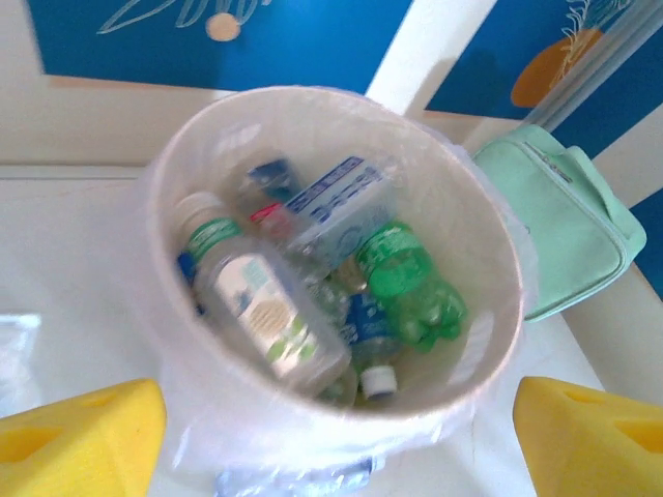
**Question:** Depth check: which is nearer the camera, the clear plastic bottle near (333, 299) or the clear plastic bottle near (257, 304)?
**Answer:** clear plastic bottle near (257, 304)

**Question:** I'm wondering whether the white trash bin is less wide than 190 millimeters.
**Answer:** no

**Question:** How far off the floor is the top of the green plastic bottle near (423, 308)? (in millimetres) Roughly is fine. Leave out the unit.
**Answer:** 257

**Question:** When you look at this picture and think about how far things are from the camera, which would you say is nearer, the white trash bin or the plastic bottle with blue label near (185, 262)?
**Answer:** white trash bin

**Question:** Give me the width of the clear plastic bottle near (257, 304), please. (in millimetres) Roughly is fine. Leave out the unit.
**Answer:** 56

